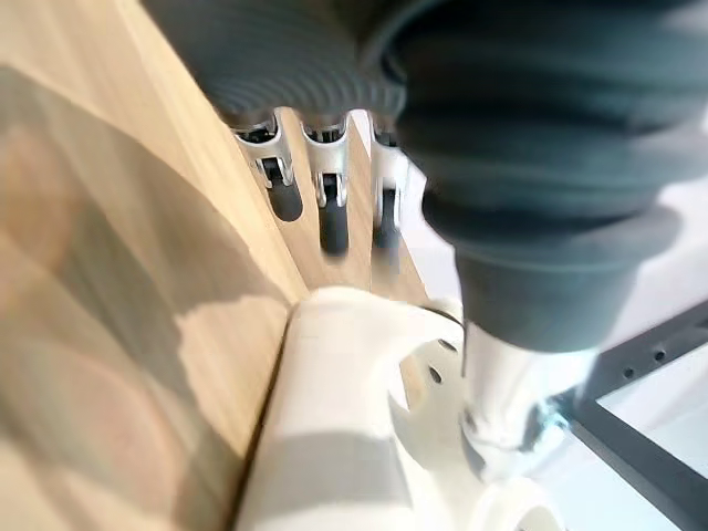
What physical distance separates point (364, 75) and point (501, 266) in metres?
0.043

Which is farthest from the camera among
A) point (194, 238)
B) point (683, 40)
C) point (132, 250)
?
point (194, 238)

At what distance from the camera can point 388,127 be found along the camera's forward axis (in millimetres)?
96

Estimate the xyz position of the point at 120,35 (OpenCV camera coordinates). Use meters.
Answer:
(-0.064, -0.063, 0.086)

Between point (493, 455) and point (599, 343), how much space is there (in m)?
0.044

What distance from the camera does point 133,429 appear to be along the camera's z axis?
4.5cm

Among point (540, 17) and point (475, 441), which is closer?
point (540, 17)

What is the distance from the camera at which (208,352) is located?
71 millimetres

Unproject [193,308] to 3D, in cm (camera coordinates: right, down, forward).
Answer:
(-3.7, 0.7, 7.2)

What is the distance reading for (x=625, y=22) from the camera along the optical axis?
37 millimetres

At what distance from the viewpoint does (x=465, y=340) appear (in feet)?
0.246

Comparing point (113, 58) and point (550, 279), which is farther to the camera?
point (113, 58)

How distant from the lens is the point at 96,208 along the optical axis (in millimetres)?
54

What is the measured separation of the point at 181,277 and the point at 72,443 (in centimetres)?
4.0

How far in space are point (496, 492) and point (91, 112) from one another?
16.8cm

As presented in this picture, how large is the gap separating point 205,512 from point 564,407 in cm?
7.3

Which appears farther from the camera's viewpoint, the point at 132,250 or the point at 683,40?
the point at 132,250

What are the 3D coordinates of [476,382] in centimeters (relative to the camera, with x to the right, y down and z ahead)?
(2.6, 2.5, 7.7)

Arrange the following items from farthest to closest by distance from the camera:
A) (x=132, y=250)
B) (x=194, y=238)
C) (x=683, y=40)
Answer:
(x=194, y=238)
(x=132, y=250)
(x=683, y=40)

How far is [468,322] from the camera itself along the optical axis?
0.230ft

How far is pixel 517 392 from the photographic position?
7.3 cm

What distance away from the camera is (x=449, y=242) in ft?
0.202

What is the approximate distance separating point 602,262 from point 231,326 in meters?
0.080
